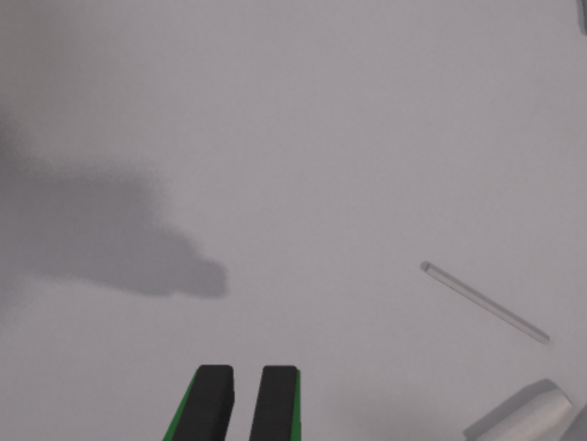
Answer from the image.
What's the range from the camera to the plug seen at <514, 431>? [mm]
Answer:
Its depth is about 183 mm.
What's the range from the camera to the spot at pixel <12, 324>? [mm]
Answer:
Its depth is about 198 mm.
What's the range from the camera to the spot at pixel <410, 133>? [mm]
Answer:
Its depth is about 162 mm.
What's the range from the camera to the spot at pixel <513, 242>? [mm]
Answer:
Its depth is about 170 mm.
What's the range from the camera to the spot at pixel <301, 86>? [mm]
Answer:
Its depth is about 160 mm.
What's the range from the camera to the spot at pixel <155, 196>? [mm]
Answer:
Its depth is about 177 mm.
